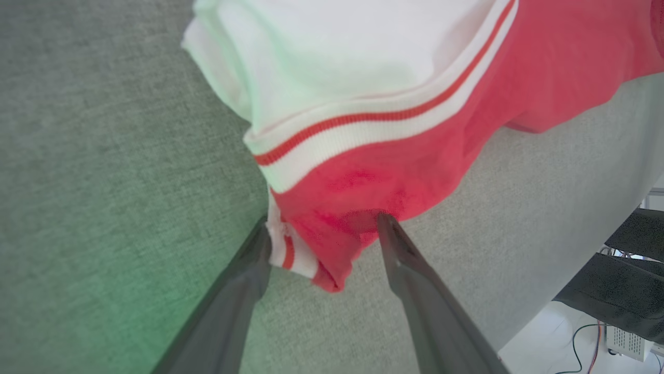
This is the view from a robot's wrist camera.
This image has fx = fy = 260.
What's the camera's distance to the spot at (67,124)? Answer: 7.9 cm
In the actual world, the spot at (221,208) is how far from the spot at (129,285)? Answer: 4.1 cm
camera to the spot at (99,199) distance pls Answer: 8.3 cm
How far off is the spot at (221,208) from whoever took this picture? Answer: 9.6 cm
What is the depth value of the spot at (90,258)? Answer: 8.2 cm
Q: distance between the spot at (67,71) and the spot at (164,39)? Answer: 3.2 cm
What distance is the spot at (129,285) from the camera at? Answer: 8.7 cm
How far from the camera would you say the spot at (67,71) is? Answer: 7.8 cm
